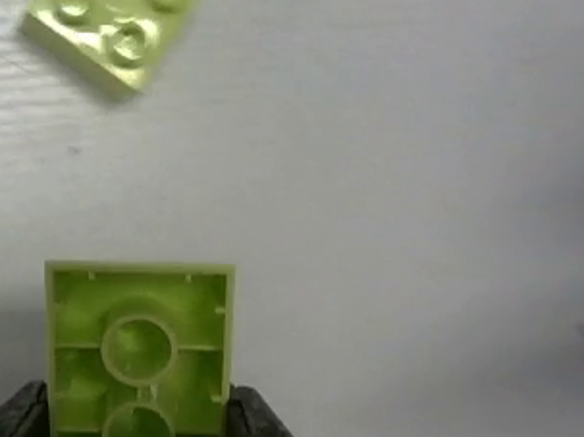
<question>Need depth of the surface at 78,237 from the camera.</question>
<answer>Approx. 7.6 inches</answer>
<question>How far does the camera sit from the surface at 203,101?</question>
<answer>Approx. 8.2 inches</answer>
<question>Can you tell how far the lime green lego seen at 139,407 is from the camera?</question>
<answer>Approx. 5.0 inches</answer>
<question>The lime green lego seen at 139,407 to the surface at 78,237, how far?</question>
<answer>Approx. 3.1 inches</answer>
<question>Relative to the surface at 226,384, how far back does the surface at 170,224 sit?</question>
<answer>Approx. 2.9 inches</answer>
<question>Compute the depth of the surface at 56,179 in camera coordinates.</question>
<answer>Approx. 7.5 inches</answer>
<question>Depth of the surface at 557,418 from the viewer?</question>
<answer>Approx. 10.4 inches</answer>
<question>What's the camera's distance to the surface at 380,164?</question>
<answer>Approx. 9.1 inches</answer>
